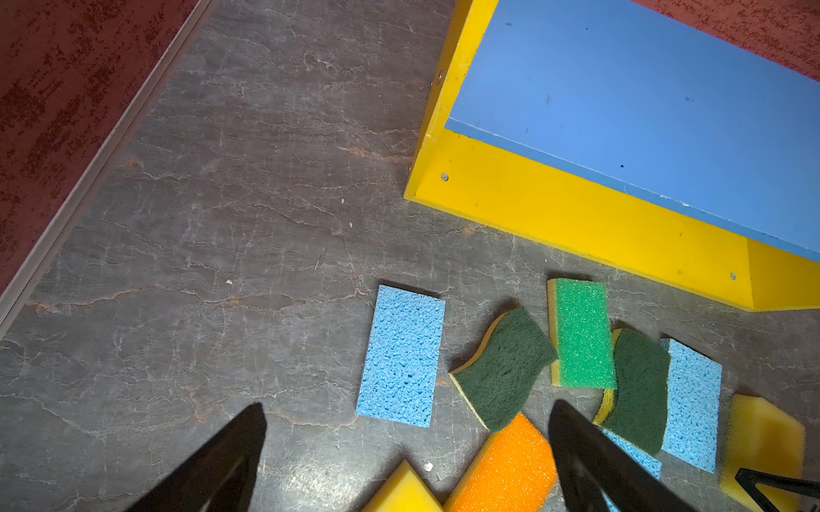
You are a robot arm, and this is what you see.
Operator: Cropping in from just one edge, from which edge, bottom or top, would the blue sponge at [397, 390] survive longer than the chunky yellow foam block at [402, 495]?
Robot: bottom
Operator: After giving the photo a quarter turn to the right, is the gripper above or below the orange foam sponge at [511, 477]?
Robot: above
Operator: In a left-right flipped copy of this image, is the orange foam sponge at [511, 477] to the right or left of the gripper?
Robot: left
Operator: Discarding the one that sits higher in the picture, which of the blue sponge at [397, 390] or the orange foam sponge at [511, 477] is kept?
Robot: the orange foam sponge
